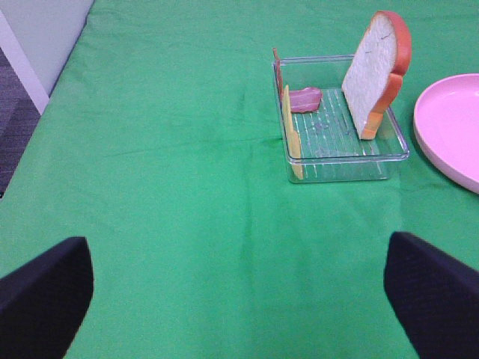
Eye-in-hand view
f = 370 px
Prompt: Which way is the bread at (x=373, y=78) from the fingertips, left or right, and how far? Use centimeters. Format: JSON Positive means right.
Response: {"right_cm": 16.7}

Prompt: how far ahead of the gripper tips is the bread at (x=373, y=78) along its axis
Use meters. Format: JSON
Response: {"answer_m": 0.349}

